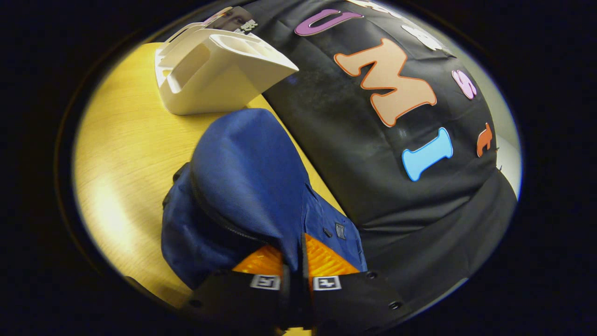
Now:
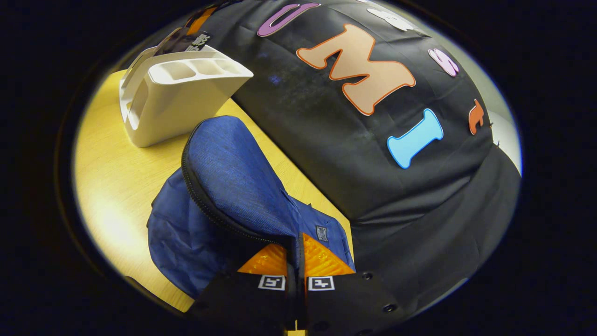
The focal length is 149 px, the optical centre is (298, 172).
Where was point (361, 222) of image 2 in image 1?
[365, 229]
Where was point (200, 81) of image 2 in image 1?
[258, 61]
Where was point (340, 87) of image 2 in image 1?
[368, 96]
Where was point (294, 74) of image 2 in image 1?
[327, 77]
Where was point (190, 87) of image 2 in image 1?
[247, 63]
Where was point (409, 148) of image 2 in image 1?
[421, 162]
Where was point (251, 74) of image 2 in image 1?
[296, 68]
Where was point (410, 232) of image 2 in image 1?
[408, 243]
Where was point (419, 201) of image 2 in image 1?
[421, 214]
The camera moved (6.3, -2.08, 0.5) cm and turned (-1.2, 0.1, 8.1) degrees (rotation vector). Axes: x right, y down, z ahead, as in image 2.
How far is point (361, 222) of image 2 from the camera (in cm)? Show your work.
In image 1: (365, 229)
Lens distortion: too large to triangulate
Estimated depth ≈ 70.1 cm
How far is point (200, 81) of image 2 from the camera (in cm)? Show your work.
In image 1: (258, 61)
Lens distortion: too large to triangulate
Estimated depth ≈ 14.3 cm
